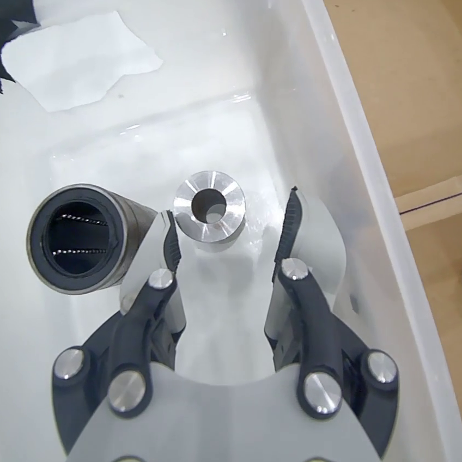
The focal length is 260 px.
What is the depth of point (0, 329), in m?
0.186
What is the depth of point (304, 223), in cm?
10.2
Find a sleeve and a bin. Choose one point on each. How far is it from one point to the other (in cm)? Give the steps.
Sleeve: pixel (208, 226), depth ≈ 13.4 cm
Bin: pixel (358, 152), depth ≈ 8.7 cm
Offset in the image plane ≈ 6.2 cm
Depth offset = 13.4 - 8.7 = 4.7 cm
Distance = √(offset in the image plane² + depth offset²) = √(6.2² + 4.7²) = 7.8 cm
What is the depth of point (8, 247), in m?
0.194
